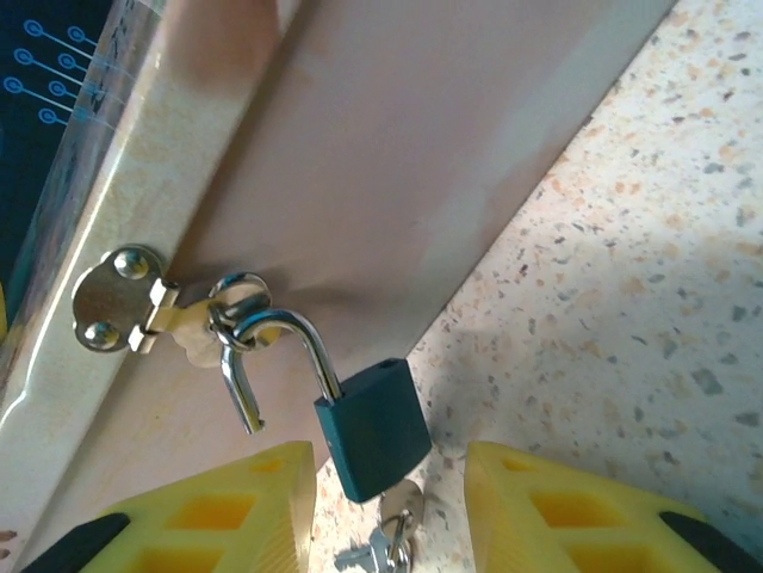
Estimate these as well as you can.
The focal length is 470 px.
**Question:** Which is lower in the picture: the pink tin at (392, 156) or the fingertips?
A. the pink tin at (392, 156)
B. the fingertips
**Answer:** B

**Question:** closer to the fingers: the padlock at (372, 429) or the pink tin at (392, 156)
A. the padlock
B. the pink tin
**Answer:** A

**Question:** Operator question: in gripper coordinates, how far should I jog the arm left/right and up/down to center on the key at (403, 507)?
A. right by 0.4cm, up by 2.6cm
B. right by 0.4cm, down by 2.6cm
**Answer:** B

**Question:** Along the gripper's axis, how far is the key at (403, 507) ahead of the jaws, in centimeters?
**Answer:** 1.1cm

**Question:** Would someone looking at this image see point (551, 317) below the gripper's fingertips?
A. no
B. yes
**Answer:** A

